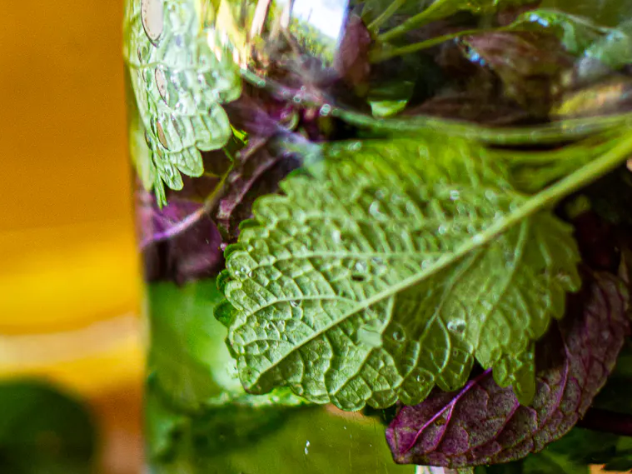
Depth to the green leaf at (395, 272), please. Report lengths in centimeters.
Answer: It's roughly 28.0 cm from the lens.
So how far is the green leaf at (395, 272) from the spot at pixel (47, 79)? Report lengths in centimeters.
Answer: About 11.2 cm.
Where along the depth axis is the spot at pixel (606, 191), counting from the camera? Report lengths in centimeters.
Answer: 28.0 cm.
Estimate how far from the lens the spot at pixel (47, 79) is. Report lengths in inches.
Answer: It's about 15.0 in away.
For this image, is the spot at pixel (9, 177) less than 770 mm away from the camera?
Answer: yep
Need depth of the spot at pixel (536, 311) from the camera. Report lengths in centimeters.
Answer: Somewhere near 27.9 cm.
